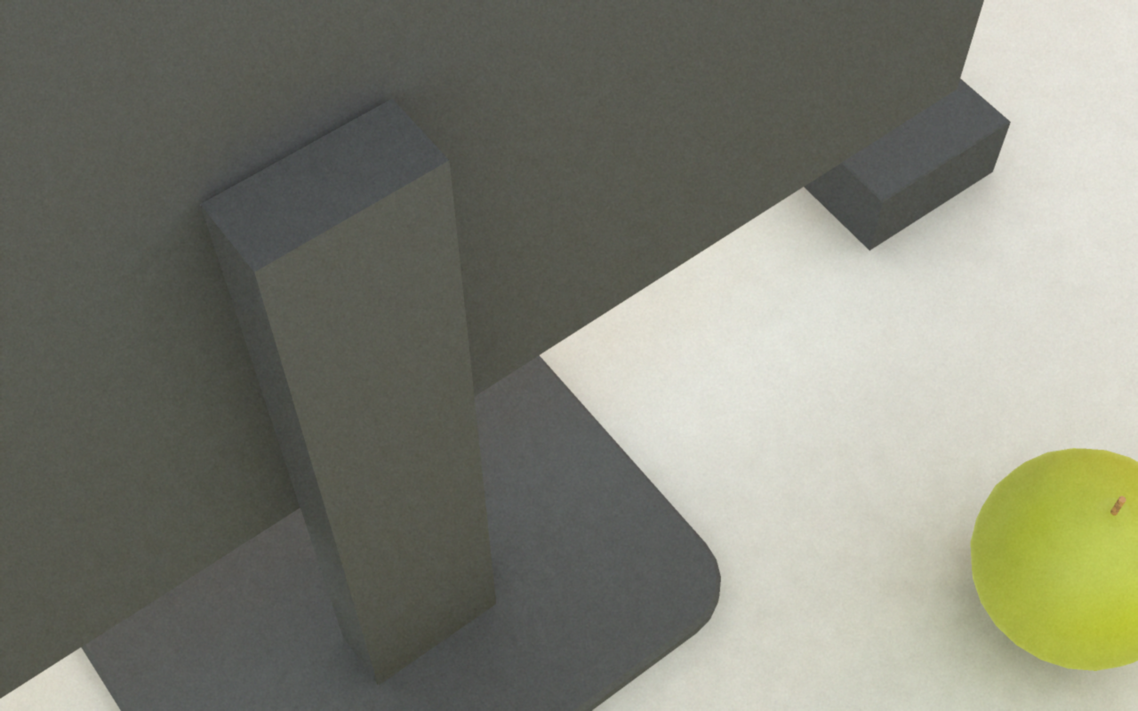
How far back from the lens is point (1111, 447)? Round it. Approx. 65 centimeters
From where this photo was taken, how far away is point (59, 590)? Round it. Approx. 45 centimeters
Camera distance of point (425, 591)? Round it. Approx. 55 centimeters
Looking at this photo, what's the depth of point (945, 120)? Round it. Approx. 70 centimeters
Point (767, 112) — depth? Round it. Approx. 52 centimeters
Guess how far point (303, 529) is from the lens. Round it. Approx. 62 centimeters
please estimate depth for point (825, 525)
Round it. Approx. 64 centimeters
